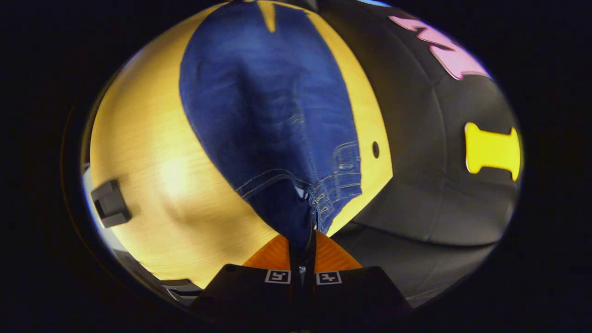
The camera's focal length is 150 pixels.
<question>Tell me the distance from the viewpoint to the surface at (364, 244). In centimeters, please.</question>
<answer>50.2 cm</answer>
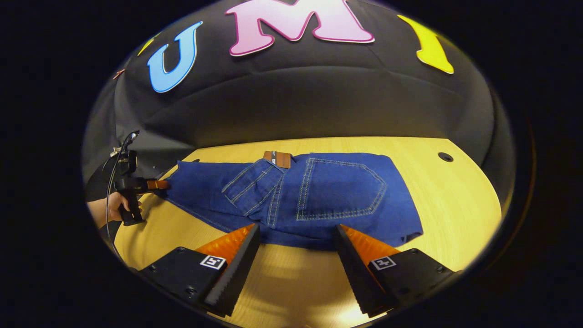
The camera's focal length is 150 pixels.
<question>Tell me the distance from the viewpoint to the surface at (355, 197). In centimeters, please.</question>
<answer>18.0 cm</answer>
